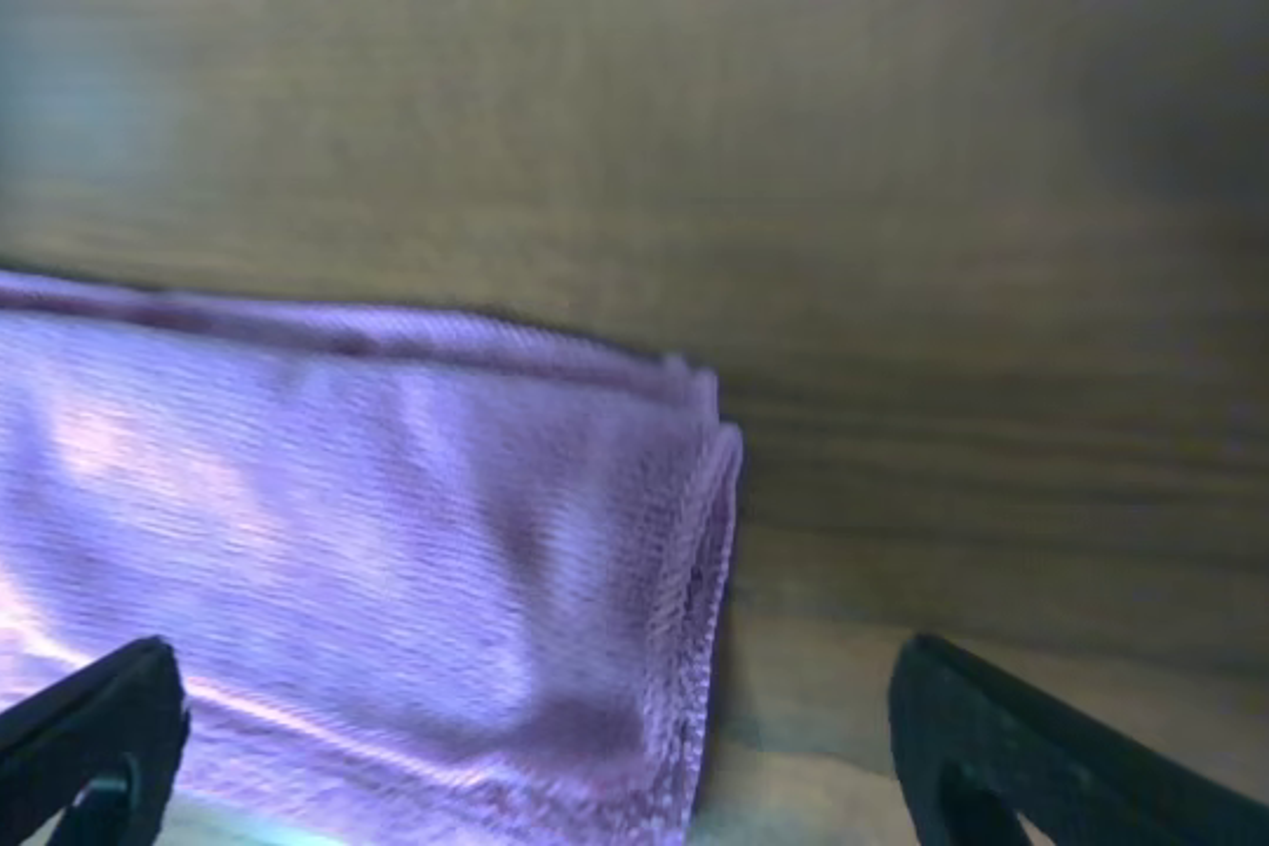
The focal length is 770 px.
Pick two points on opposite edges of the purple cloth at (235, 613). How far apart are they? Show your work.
Real span ≈ 11.6 cm
Edge pixels: (217, 799), (266, 303)
Span in the image = sqrt((266 - 217)^2 + (799 - 303)^2) = 498 px
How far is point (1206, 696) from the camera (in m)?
0.124
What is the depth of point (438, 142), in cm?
18.8
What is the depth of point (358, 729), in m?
0.157
